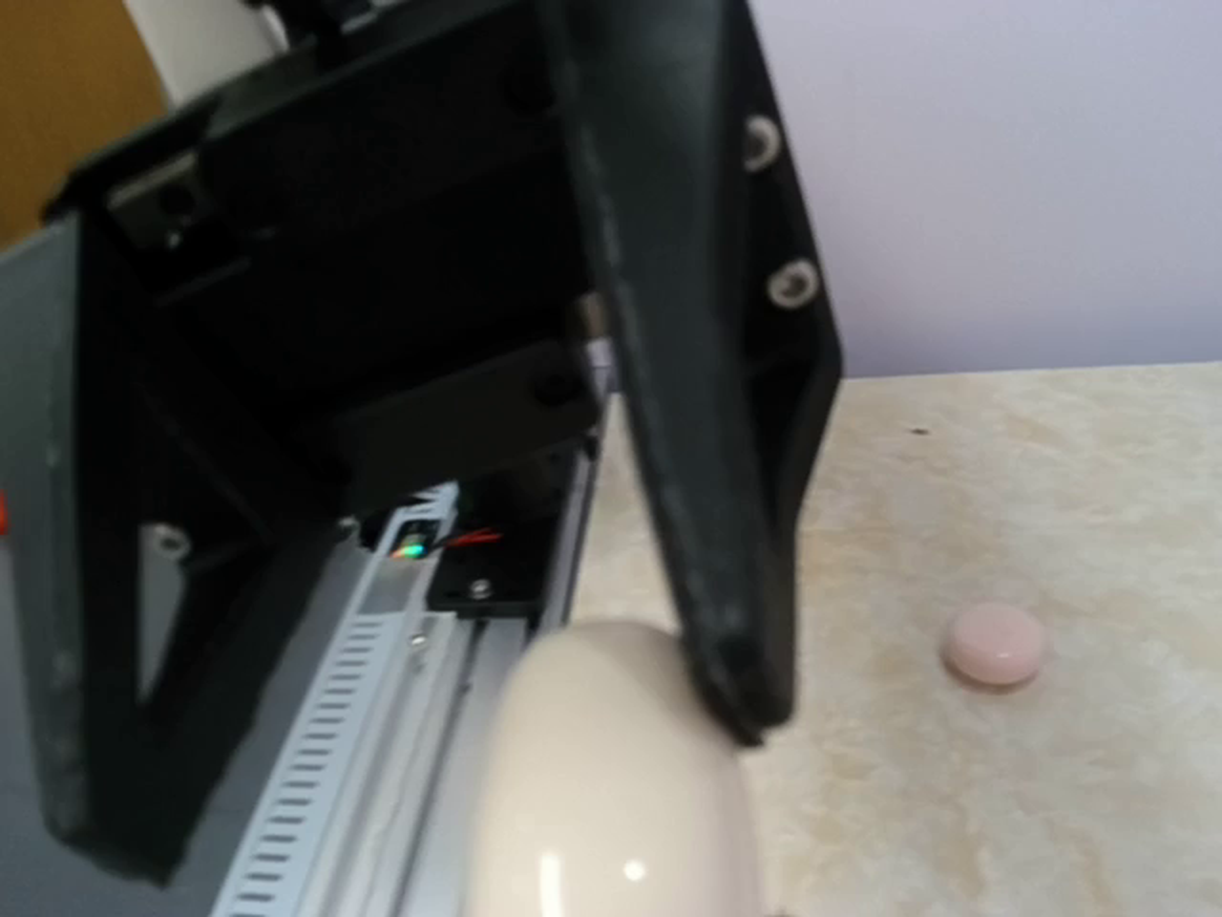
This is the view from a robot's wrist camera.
[request] Before the grasp: does the pink pebble-like charging case located at x=995, y=640 fit within a 10 cm grip aperture? Yes or no?
[reply] Yes.
[request] Estimate the camera's range to the pink pebble-like charging case located at x=995, y=640. [centimeters]
[reply] About 45.1 cm.
